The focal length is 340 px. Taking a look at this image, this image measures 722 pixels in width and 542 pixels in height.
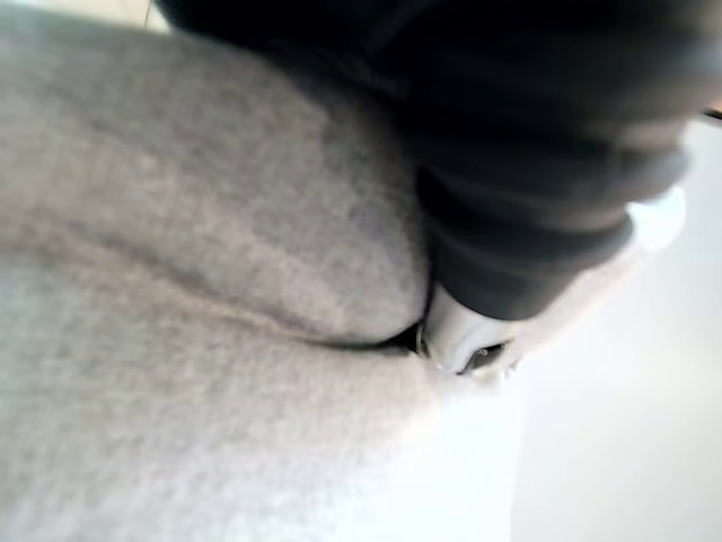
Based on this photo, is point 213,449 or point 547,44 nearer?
point 547,44

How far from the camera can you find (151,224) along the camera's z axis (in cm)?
7.1

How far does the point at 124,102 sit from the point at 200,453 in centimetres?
7.1

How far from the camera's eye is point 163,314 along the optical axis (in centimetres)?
7.8

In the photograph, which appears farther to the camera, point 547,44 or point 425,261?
point 425,261

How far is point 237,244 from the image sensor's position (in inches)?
2.86

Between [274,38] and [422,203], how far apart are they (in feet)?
0.14

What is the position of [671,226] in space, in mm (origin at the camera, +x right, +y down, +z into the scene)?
(70, -13, 81)

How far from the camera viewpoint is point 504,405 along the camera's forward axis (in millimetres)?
113

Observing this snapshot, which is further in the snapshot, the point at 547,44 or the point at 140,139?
the point at 140,139

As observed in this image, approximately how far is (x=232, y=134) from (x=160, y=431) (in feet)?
0.20

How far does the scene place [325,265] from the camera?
2.94 inches

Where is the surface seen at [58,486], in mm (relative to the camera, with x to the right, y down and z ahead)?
(-57, 37, 61)

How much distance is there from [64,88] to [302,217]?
0.05 m

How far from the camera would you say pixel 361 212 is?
2.86 inches

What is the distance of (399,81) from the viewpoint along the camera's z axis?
0.213 ft

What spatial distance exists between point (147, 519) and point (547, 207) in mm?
95

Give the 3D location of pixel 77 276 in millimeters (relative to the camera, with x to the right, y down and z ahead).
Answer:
(-63, -1, 73)

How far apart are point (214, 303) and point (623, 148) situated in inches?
3.34

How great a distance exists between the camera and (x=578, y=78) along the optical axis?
0.155 feet

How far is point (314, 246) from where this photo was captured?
2.89 inches
